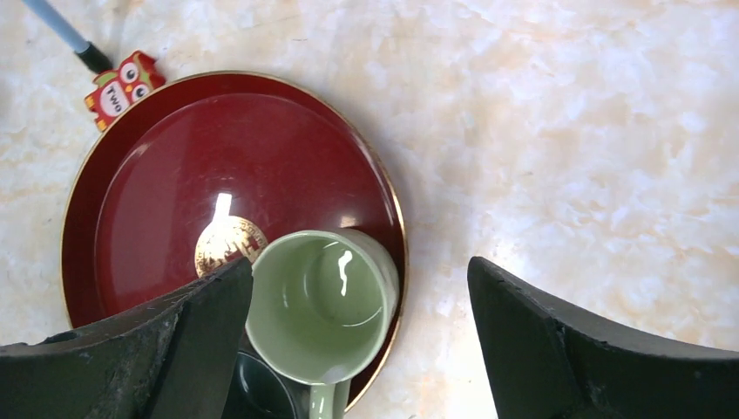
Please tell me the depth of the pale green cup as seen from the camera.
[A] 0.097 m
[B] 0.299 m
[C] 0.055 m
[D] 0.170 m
B
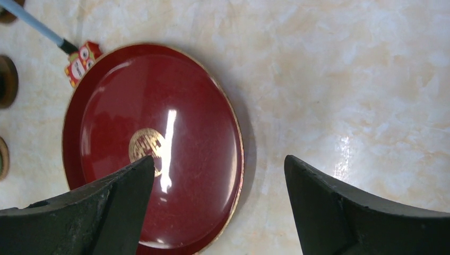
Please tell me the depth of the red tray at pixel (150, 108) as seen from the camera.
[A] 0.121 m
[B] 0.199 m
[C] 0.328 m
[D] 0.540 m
C
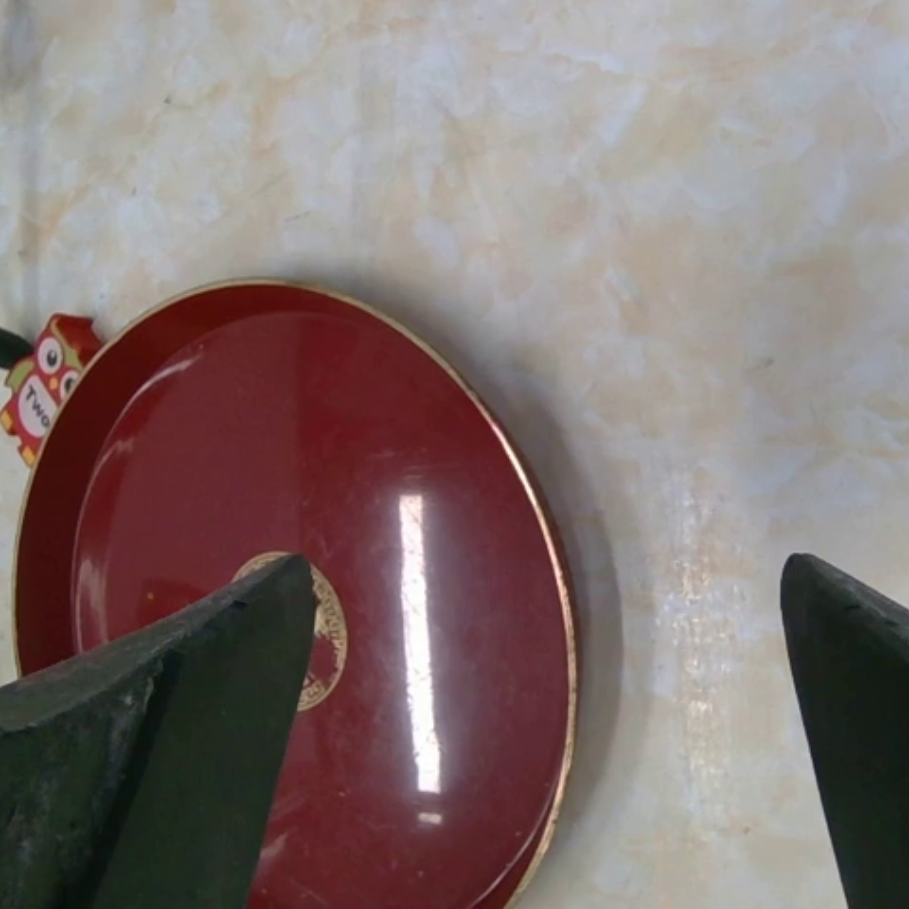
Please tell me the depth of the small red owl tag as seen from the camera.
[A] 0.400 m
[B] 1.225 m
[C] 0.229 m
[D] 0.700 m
A
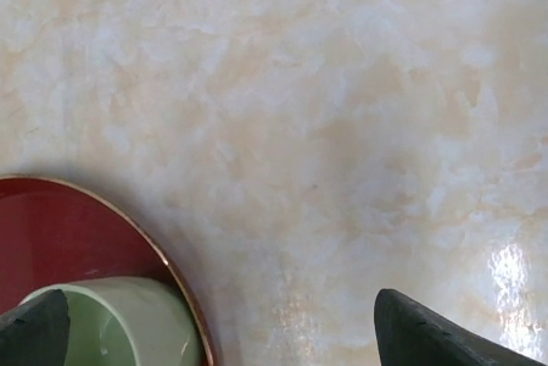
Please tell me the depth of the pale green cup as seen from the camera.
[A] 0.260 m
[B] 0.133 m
A
